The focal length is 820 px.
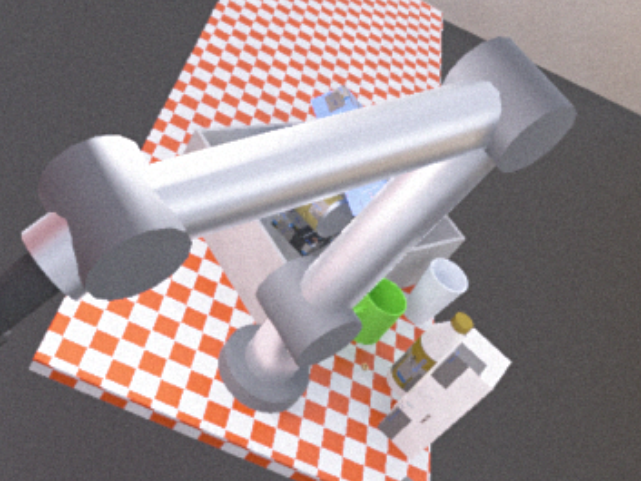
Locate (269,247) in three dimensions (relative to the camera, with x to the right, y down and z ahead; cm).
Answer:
(-7.3, 1.0, 116.7)

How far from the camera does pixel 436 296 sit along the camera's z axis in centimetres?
133.3

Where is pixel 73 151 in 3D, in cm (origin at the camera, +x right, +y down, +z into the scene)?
(-21.0, -7.6, 69.0)

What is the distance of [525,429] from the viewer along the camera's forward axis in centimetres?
253.0

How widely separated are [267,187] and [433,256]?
702mm

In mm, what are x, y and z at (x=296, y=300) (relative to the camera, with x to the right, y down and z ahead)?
(-30, 75, 1017)

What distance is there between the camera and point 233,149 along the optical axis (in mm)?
737

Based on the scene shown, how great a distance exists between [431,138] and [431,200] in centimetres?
12.2

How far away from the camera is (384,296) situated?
131.9 centimetres

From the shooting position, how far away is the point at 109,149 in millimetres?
698

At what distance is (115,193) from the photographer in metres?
0.672

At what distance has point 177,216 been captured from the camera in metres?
0.697

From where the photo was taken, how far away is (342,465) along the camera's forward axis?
3.673ft

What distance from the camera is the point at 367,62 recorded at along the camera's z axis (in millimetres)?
1934
